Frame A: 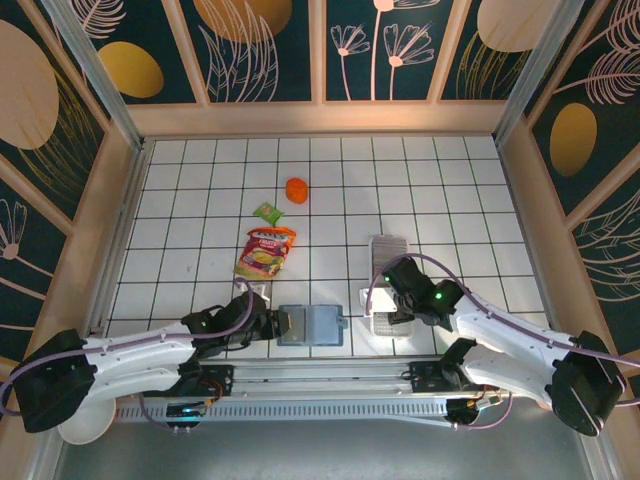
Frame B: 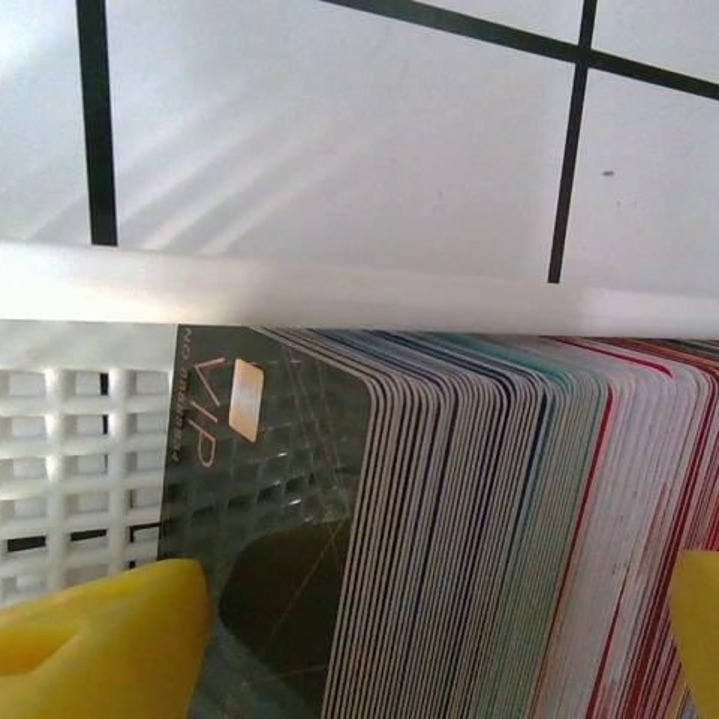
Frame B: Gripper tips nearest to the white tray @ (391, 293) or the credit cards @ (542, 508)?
Looks like the credit cards.

